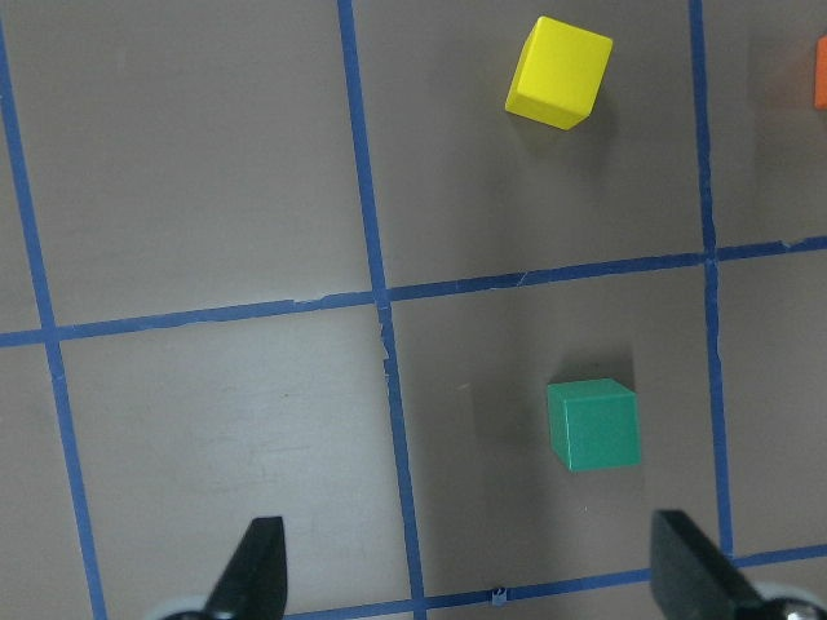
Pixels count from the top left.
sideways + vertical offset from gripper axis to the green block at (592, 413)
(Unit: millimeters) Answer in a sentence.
The sideways and vertical offset from the gripper's axis to the green block at (592, 413) is 101 mm right and 36 mm down.

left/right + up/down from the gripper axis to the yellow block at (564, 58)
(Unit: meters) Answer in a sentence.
Aligning the claw with the yellow block at (564, 58) in the gripper's own frame takes 0.077 m right and 0.190 m up.

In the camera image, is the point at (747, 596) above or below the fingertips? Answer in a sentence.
The point at (747, 596) appears below the fingertips in the camera image.

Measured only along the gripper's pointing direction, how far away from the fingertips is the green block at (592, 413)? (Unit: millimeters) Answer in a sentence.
Along the tool axis, the green block at (592, 413) sits beyond the tool tip by 232 mm.

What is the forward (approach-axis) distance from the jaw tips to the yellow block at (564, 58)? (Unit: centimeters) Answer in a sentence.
For the fingertips to be even with the yellow block at (564, 58), the arm must advance 23.6 cm.

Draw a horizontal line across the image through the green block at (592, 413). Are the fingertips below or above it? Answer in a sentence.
The fingertips appear below the green block at (592, 413) in the image.

